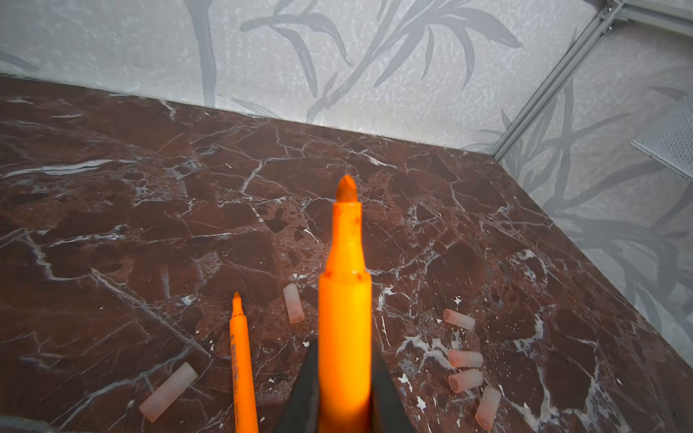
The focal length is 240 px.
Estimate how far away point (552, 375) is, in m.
0.309
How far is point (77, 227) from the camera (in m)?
0.252
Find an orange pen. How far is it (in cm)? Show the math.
Pixel: (345, 278)
Edge pixels: (318, 304), (371, 304)
Apparent span = 371 - 318 = 53 px
Real span ≈ 1.4 cm
Depth = focal length × real span / apparent span = 240 × 1.4 / 53 = 6.3 cm
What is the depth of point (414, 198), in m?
0.469
